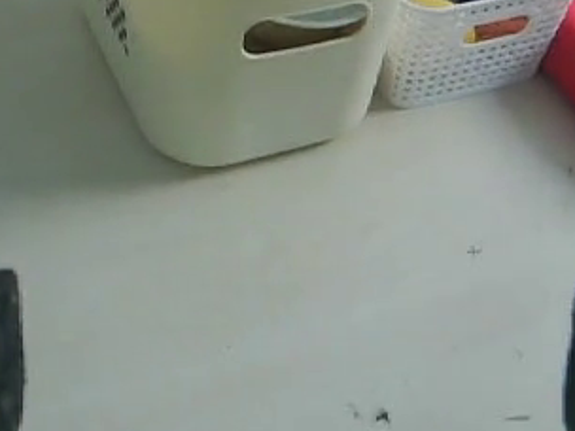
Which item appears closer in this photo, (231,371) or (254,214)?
(231,371)

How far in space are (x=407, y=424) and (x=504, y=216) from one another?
0.158 metres

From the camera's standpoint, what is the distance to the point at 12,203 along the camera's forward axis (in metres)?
0.535

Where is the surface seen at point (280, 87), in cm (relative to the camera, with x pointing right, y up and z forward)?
(-0.4, 7.2, 52.2)

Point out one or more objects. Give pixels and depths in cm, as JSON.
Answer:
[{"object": "bin", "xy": [197, 68], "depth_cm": 49.6}]

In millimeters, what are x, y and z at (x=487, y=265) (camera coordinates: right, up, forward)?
(113, -28, 537)

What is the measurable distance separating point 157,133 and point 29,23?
0.165 m

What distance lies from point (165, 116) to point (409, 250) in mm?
160

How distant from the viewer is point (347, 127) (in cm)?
58.8

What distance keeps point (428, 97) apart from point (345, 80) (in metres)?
0.100

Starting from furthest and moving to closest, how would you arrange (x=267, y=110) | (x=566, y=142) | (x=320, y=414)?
(x=566, y=142) → (x=267, y=110) → (x=320, y=414)

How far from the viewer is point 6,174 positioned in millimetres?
549

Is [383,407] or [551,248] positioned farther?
[551,248]

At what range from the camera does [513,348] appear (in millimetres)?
500

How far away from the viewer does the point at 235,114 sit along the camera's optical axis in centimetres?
52.6

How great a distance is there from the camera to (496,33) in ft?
1.970

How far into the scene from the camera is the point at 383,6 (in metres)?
0.511

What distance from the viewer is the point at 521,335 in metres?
0.506
